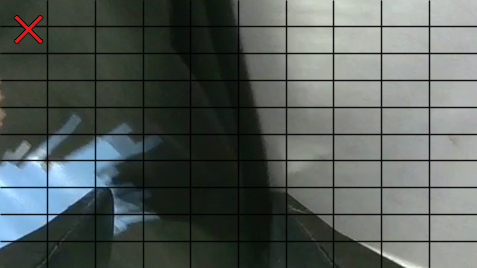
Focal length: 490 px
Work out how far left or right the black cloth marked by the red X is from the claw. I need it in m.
0.043 m to the left

